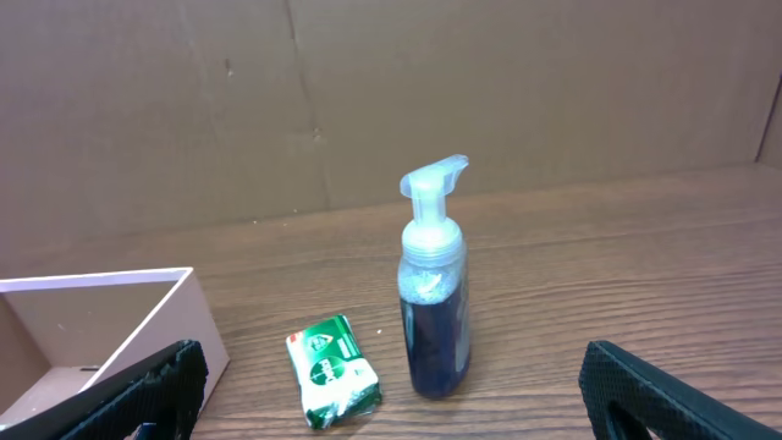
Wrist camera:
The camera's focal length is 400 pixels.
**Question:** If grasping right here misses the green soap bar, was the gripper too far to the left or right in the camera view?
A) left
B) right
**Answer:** B)

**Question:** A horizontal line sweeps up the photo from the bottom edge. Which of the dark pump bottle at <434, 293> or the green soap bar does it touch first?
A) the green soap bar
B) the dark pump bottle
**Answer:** A)

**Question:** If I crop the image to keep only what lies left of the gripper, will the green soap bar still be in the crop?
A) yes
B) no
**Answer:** A)

